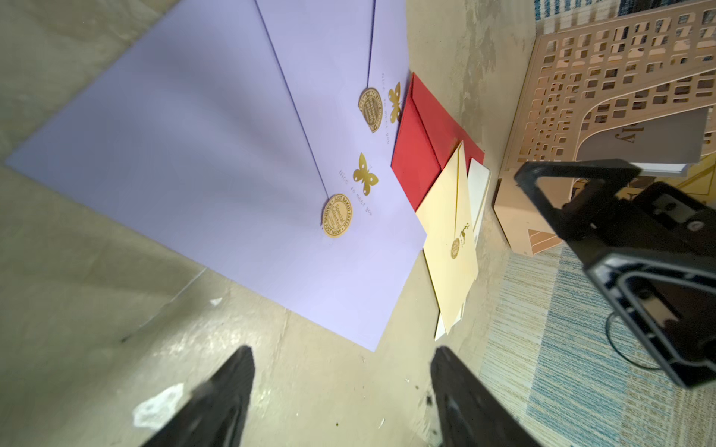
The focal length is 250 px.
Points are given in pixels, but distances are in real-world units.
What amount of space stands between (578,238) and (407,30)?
200 mm

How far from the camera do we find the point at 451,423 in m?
0.086

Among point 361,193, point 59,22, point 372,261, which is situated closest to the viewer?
point 59,22

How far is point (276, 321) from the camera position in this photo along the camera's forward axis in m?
0.131

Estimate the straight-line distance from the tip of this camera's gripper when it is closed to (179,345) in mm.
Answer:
66

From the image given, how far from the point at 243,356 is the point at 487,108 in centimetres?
36.5

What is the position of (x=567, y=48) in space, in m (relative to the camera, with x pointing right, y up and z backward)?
(0.371, 0.264, -0.417)

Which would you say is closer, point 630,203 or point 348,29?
point 348,29

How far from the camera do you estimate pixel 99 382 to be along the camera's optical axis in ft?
0.271

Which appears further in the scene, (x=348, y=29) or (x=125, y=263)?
(x=348, y=29)

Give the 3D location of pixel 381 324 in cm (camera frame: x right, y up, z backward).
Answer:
(3.0, -8.6, -21.2)

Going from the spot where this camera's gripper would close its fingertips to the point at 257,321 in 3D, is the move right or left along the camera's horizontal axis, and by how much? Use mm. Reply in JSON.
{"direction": "left", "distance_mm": 44}

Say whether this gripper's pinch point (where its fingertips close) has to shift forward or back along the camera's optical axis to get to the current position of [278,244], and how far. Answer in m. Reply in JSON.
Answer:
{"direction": "forward", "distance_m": 0.028}

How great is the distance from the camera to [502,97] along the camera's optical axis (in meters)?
0.365

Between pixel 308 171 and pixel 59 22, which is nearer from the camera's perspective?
pixel 59 22

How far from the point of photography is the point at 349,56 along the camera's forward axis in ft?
0.449

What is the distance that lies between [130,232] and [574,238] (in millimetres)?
282

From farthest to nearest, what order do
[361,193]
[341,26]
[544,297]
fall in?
[544,297] → [361,193] → [341,26]

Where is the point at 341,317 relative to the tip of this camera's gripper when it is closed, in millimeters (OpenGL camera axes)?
(-4, -14, -75)

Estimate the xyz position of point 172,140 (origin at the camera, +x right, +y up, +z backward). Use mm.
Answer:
(-60, 24, -86)

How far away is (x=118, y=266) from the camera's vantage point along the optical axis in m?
0.081

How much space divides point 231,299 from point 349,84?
0.120 metres

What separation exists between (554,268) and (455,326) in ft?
1.472

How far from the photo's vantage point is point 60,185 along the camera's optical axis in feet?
0.227

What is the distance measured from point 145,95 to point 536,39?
61.1cm

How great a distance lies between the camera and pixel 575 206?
19.6 centimetres

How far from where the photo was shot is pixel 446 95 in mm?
231
